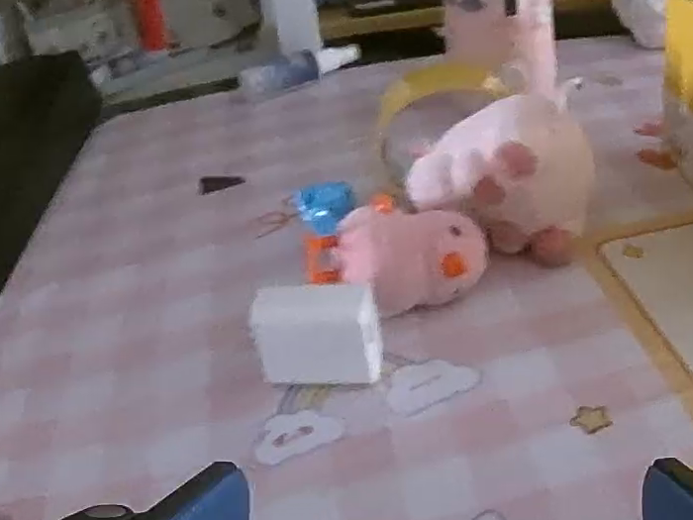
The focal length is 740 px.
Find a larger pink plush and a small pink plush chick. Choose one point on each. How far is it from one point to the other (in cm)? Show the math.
Larger pink plush: at (514, 165), depth ≈ 35.6 cm
Small pink plush chick: at (415, 260), depth ≈ 35.4 cm
Difference across the image ≈ 6.6 cm
Depth difference = 35.6 - 35.4 = 0.2 cm
Total distance = √(difference across the image² + depth difference²) = √(6.6² + 0.2²) = 6.6 cm
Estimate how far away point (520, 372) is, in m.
0.332
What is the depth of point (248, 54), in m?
0.774
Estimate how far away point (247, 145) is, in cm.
57.0
